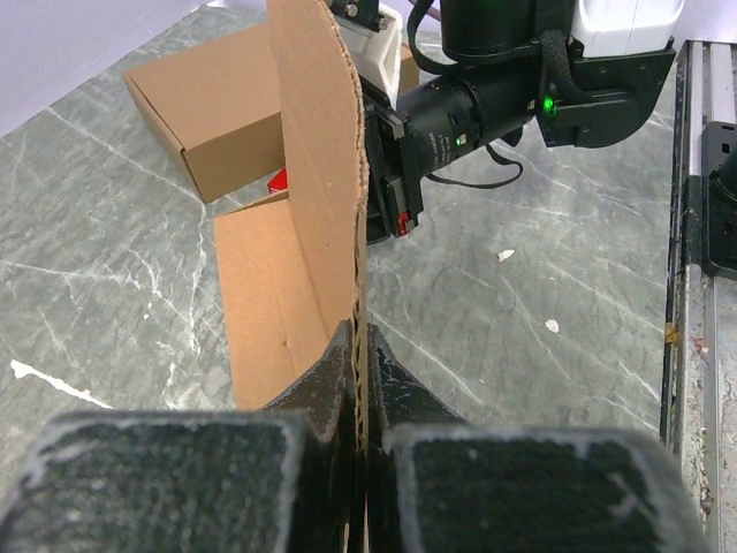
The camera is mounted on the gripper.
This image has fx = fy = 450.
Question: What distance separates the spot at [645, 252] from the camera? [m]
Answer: About 0.357 m

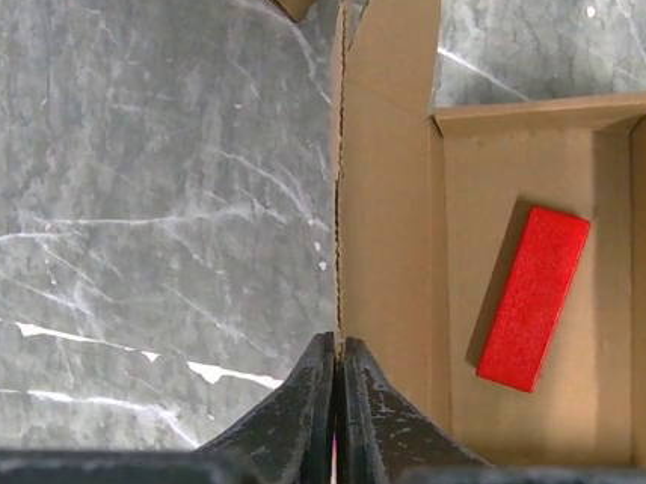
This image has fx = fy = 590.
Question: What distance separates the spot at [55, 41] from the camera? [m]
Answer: About 0.353 m

